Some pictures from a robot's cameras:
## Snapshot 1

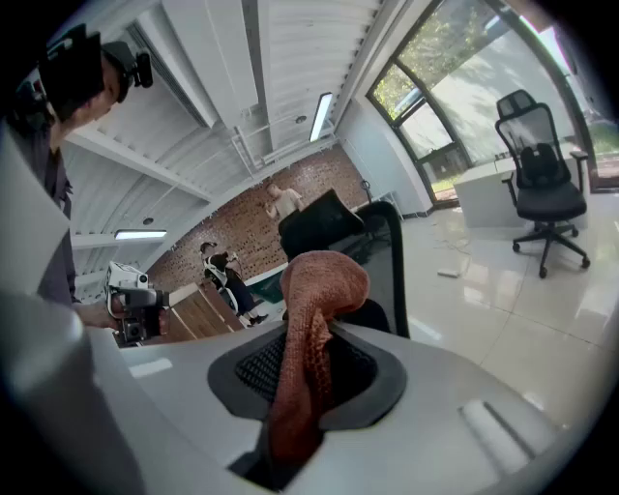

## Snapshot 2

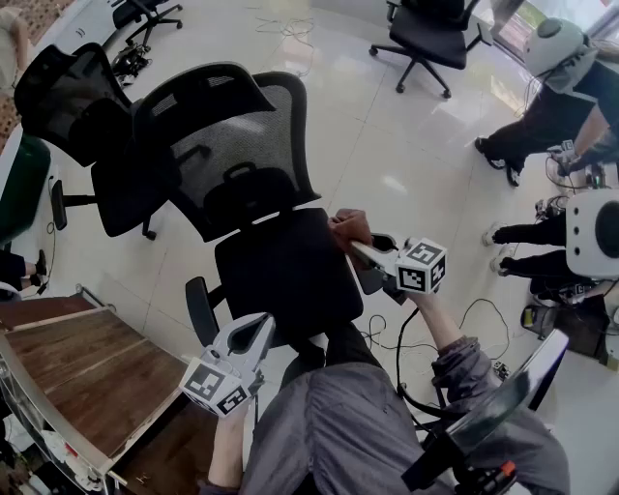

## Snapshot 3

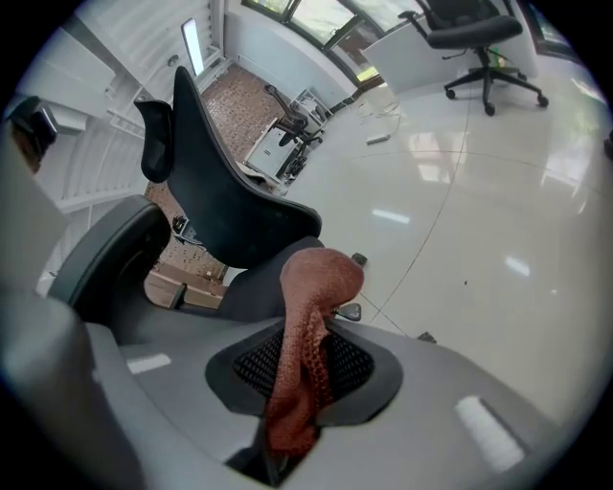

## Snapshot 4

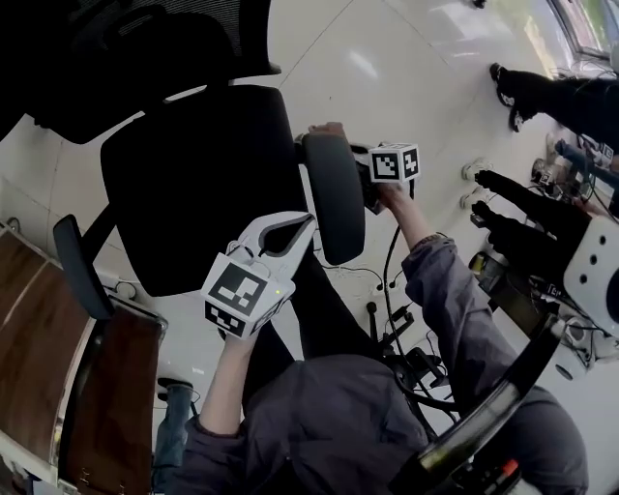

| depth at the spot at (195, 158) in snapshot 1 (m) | 1.76 |
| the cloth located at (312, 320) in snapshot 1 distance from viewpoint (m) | 0.08 |
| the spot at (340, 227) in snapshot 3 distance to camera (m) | 0.85 |
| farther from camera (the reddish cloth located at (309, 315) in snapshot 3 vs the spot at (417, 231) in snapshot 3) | spot at (417, 231) in snapshot 3 |
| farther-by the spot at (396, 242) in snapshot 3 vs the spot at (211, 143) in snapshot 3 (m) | 0.34 |
